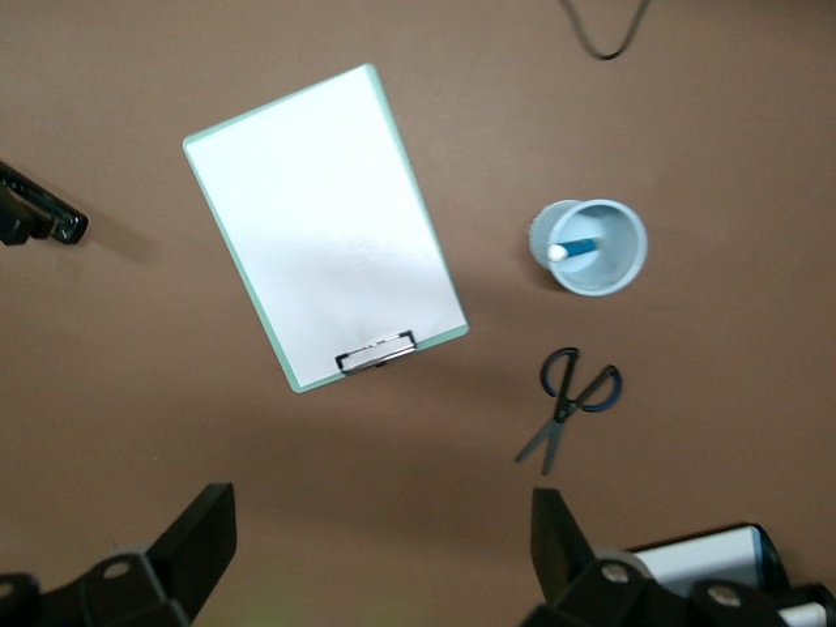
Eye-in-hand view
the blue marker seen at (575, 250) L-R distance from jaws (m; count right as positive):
+0.16
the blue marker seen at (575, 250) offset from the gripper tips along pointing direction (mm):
333
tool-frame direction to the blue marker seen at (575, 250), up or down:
up
